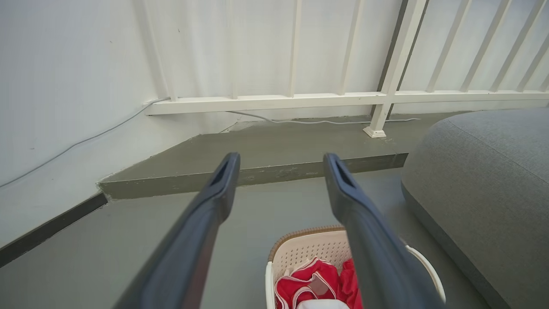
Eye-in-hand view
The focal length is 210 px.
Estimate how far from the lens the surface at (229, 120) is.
around 0.892m
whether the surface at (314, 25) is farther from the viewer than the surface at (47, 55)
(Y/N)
Y
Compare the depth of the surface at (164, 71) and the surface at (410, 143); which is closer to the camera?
the surface at (164, 71)
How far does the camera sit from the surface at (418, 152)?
around 0.536m
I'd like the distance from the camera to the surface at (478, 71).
around 0.807m
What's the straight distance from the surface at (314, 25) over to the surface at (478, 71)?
around 0.693m
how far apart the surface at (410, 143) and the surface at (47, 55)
around 1.122m
